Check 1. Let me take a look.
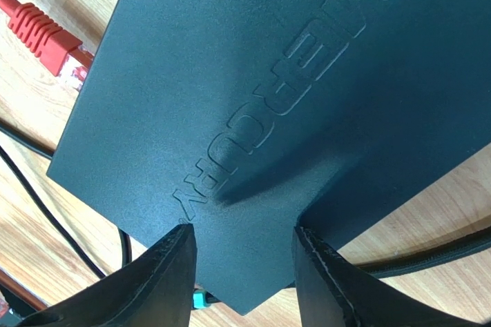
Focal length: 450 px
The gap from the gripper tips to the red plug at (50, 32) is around 0.095 m.
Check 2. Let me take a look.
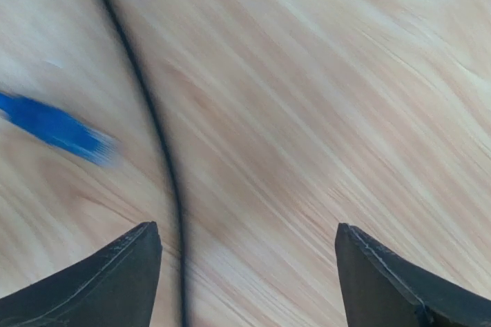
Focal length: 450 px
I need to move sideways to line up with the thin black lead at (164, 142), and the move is 0.038 m to the left.
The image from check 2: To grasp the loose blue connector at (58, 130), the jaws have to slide left.
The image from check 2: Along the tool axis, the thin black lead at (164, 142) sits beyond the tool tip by 0.056 m.
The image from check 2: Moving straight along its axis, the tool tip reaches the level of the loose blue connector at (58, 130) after 0.050 m.
